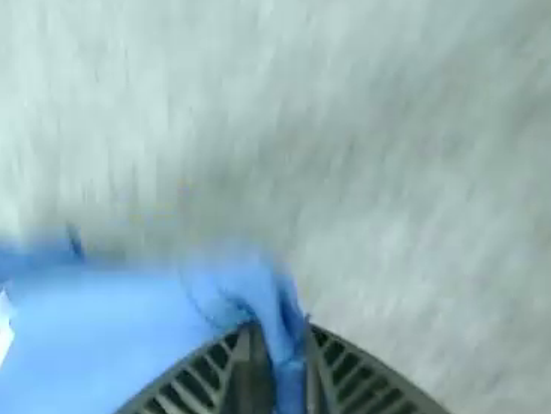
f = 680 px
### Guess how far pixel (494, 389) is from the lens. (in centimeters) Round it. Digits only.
26

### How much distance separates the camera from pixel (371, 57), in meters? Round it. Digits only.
0.28

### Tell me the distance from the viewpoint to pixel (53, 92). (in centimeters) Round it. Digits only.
31

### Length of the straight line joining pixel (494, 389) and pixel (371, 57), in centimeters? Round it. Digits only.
14

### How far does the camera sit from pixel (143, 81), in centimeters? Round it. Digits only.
30

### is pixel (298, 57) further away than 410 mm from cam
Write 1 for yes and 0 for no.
0

